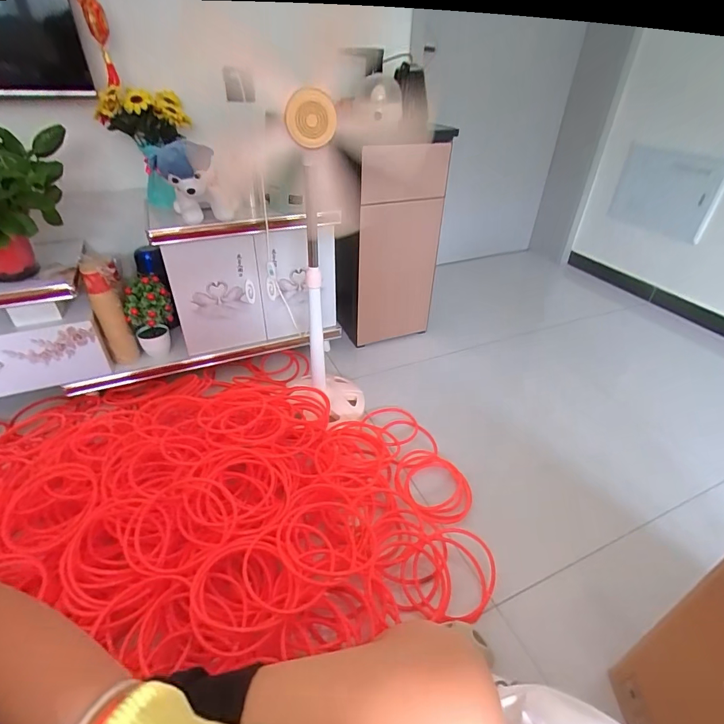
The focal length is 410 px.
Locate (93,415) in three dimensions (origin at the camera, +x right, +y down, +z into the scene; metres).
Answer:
(-0.744, 0.147, 1.136)

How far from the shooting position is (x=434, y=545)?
881 mm

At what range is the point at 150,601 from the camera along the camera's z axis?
0.710 metres

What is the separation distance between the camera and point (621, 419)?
1.770 metres

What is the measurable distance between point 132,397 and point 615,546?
136.9 cm

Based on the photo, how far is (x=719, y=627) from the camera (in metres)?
0.518

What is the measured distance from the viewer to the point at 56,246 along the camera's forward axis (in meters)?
1.266

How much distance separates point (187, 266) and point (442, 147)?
80.5 centimetres

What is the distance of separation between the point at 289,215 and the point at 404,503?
0.838 meters

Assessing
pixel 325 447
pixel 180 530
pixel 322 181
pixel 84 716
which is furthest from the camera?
pixel 325 447

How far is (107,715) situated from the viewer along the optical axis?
23.8cm

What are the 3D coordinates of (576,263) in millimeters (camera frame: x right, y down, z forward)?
(1216, -558, 2319)

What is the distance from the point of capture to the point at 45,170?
935mm

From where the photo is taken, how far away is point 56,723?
241mm

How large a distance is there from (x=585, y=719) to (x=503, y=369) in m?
1.291

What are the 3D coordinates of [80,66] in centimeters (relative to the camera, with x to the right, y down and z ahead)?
(-108.9, -114.2, 158.5)

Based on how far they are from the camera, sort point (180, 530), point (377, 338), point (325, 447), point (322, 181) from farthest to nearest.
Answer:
point (377, 338) > point (325, 447) > point (322, 181) > point (180, 530)

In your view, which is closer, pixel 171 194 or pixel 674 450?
pixel 171 194

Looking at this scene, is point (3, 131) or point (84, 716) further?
point (3, 131)

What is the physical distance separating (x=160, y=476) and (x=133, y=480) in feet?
0.171

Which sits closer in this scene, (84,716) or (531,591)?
(84,716)

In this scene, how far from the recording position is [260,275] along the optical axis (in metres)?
1.189
